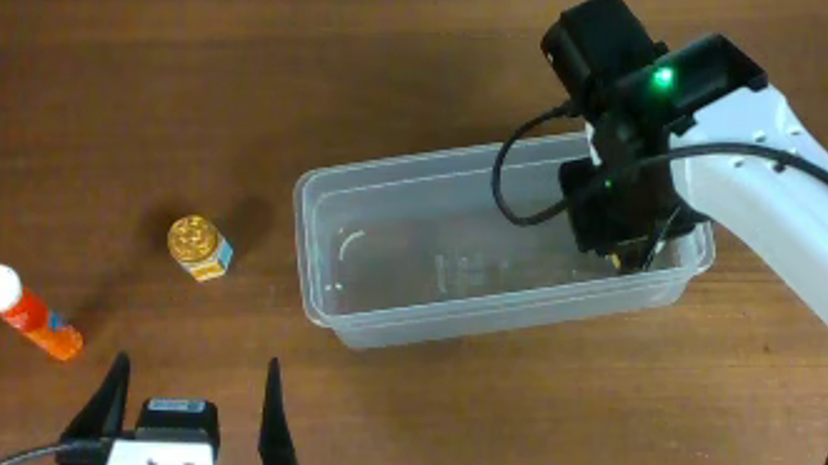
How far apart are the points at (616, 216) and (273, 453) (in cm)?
27.1
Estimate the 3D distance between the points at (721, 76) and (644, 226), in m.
0.18
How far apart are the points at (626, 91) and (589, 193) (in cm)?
17.8
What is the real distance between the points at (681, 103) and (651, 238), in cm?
20.0
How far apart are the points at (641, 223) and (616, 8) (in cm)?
15.2
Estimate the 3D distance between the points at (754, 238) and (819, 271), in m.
0.06
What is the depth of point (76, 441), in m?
0.70
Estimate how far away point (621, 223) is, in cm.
77.9
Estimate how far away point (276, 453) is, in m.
0.71
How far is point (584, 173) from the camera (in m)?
0.79
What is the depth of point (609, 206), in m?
0.77
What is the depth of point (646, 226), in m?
0.77
